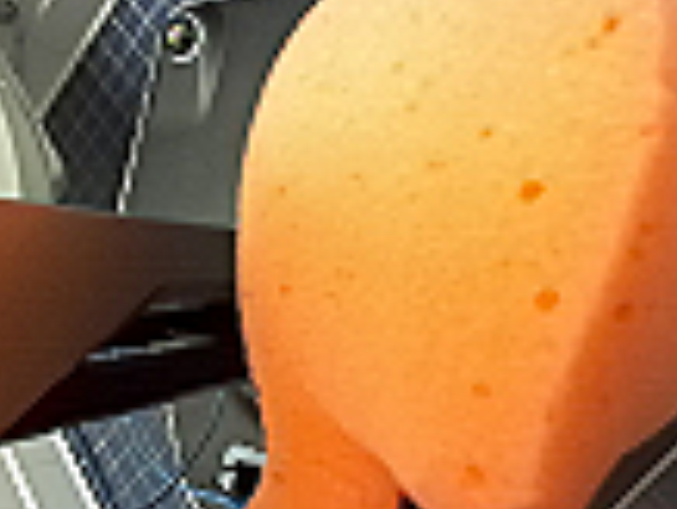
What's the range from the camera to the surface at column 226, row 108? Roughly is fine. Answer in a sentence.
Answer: It's 61cm away.
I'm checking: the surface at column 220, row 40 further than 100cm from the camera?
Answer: nope
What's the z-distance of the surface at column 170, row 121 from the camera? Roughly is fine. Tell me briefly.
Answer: 65cm from the camera.
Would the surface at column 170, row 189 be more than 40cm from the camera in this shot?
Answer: yep
